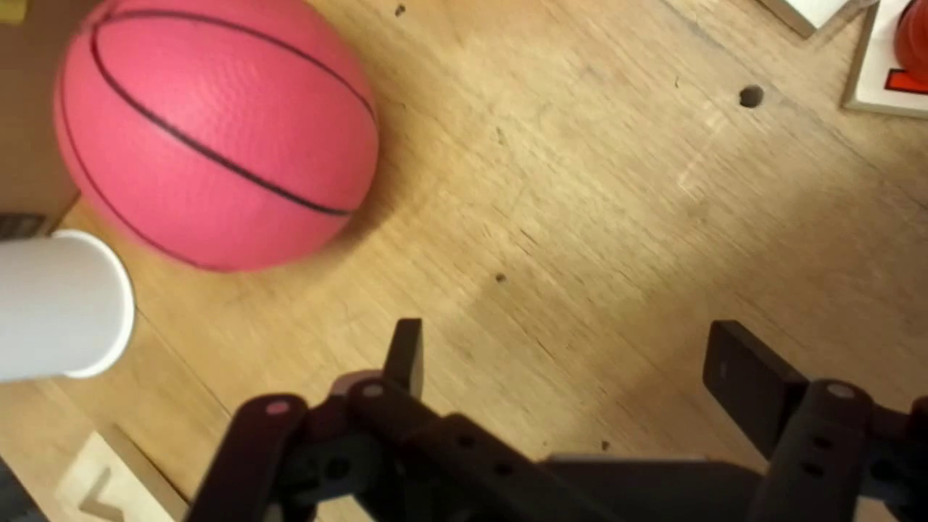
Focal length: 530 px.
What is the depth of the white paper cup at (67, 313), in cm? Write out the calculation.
Actual size ≈ 8.5 cm
Endpoints: (67, 230), (67, 375)
Apparent size = 375 - 230 = 145 px
Depth = focal length * actual size / apparent size = 530 * 8.5 / 145 = 31.1 cm
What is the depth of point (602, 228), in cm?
24.4
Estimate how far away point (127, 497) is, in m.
0.300
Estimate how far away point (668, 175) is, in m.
0.235
